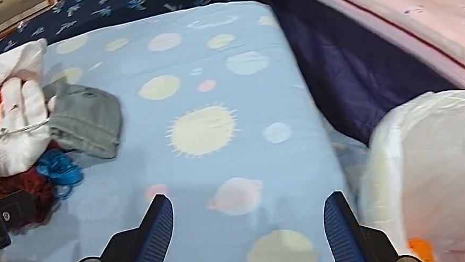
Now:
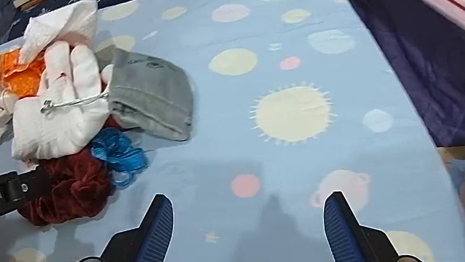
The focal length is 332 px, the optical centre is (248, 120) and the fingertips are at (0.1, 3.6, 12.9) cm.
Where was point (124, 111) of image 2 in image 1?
[61, 135]
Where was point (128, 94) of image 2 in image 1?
[63, 121]
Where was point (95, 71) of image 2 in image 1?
[41, 102]
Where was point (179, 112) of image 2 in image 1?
[106, 134]
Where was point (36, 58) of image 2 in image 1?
out of view
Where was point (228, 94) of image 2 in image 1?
[151, 116]
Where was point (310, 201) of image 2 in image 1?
[208, 205]
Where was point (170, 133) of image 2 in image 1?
[100, 152]
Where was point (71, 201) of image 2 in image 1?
[22, 210]
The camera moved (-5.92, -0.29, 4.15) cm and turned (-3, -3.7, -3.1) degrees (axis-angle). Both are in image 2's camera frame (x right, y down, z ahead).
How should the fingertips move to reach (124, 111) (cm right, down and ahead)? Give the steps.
Same point in image 1: (61, 135)
Lens distortion: too large to triangulate
Estimated depth ≈ 23.3 cm
Right of the camera ≈ -9.2 cm
Down from the camera ≈ -0.7 cm
Offset = (right, down, depth) - fingertips = (-9.2, -0.7, 23.3) - (0.1, 3.6, 12.9) = (-9.3, -4.3, 10.4) cm
Between the fingers? no
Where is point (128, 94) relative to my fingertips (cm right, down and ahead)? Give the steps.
Same point in image 1: (63, 121)
Lens distortion: too large to triangulate
Estimated depth ≈ 23.3 cm
Right of the camera ≈ -8.9 cm
Down from the camera ≈ -1.9 cm
Offset = (right, down, depth) - fingertips = (-8.9, -1.9, 23.3) - (0.1, 3.6, 12.9) = (-9.0, -5.5, 10.4) cm
Between the fingers? no
